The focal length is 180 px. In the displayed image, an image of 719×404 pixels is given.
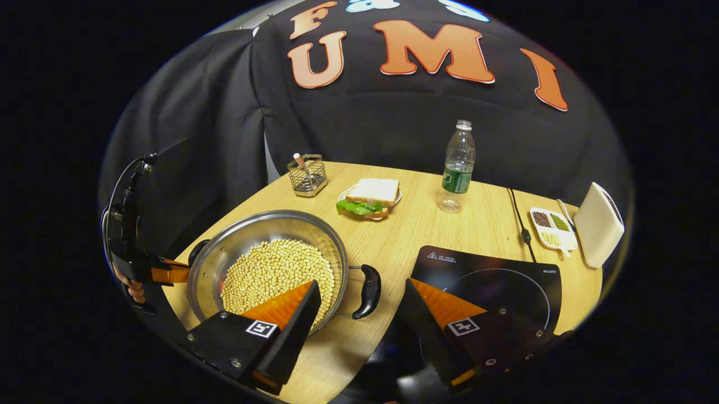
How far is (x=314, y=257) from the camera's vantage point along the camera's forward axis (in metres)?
0.27

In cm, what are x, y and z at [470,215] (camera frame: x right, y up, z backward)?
(25.5, -2.5, -36.8)

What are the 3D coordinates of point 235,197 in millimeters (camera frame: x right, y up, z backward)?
(-621, 51, -732)

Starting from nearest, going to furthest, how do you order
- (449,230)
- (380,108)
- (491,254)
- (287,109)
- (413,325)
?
(413,325), (491,254), (449,230), (380,108), (287,109)

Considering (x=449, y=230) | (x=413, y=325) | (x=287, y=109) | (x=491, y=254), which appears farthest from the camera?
(x=287, y=109)

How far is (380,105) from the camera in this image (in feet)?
1.76

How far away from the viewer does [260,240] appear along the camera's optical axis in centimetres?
29.3

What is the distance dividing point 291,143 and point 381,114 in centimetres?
46.8

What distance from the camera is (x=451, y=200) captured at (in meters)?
0.37

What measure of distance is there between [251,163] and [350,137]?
49.8cm

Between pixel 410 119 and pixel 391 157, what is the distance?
184 mm

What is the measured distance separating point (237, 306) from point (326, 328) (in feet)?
0.47

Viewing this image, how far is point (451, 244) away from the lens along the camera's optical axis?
305 millimetres

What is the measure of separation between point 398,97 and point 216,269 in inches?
27.97

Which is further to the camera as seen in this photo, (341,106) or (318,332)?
(341,106)

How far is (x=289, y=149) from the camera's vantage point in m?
0.80

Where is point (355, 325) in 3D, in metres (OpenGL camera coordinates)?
(-0.008, -0.186, -0.196)

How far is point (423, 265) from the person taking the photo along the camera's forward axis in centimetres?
22.3

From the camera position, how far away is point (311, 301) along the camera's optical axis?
111 millimetres

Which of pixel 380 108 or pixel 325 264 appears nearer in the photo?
pixel 325 264

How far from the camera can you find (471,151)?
0.965 feet

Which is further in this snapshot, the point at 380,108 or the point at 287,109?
the point at 287,109

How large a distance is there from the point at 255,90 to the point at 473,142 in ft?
3.16
